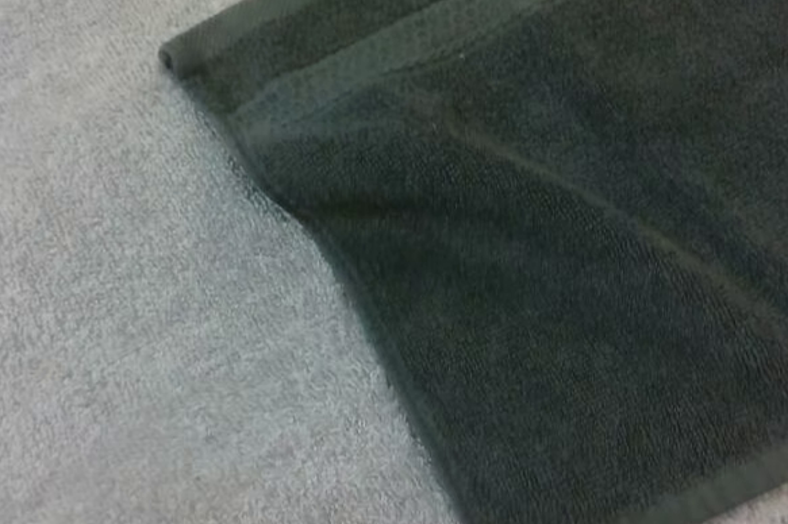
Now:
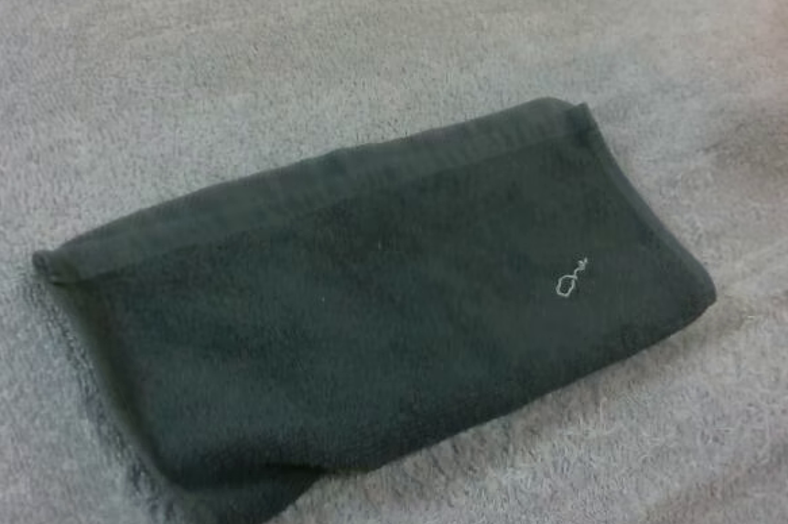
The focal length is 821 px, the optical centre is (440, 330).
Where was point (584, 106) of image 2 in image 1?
out of view
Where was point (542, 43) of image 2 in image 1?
out of view
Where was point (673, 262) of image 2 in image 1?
out of view
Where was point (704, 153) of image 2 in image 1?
out of view
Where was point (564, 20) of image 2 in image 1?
out of view
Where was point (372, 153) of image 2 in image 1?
out of view
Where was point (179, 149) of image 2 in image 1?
out of view
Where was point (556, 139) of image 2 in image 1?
out of view
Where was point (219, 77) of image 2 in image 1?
out of view
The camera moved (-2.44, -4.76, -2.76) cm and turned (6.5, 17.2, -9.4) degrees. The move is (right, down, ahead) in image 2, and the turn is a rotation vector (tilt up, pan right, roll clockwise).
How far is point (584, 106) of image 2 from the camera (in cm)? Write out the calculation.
In image 1: out of view, so can't triangulate
Depth ≈ 41.6 cm
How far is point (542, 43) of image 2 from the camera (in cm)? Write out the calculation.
In image 1: out of view, so can't triangulate
Depth ≈ 45.6 cm
